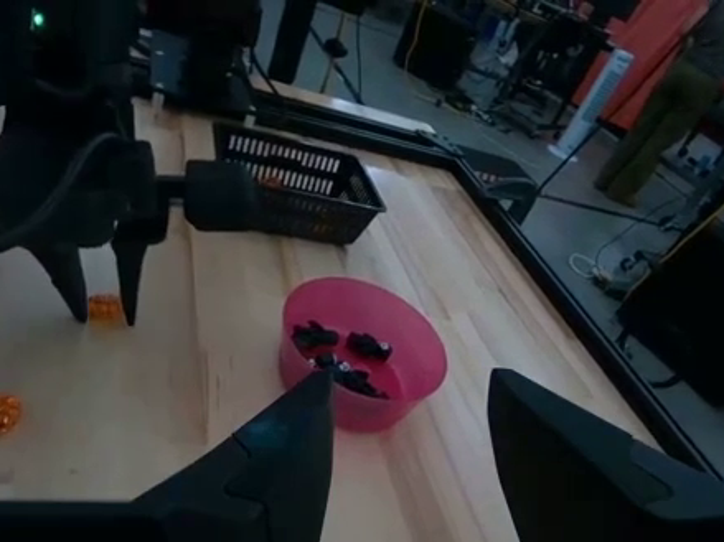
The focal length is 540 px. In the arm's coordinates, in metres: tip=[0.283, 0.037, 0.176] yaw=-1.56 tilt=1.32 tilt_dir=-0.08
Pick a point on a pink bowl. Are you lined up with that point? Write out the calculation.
Pink bowl: pixel (347, 303)
Going straight down, the gripper lands: below the picture
Error right in the picture ~ 0.039 m
Error up in the picture ~ 0.254 m
Picture right, in the arm's axes = (cos(yaw), sin(yaw)) = (cos(-1.56), sin(-1.56)) = (0.011, -1.000)
Picture up, in the arm's axes = (-sin(yaw), cos(yaw)) = (1.000, 0.011)
Move = error right * picture right + error up * picture up = 0.039 * (0.011, -1.000) + 0.254 * (1.000, 0.011) = (0.254, -0.036) m
Target = tip + move = (0.283, 0.037) + (0.254, -0.036) = (0.537, 0.001) m
Distance to move = sqrt(0.254**2 + (-0.036)**2) = 0.257 m
Lined up (within 0.02 m)? 0.257 >= 0.02, so no
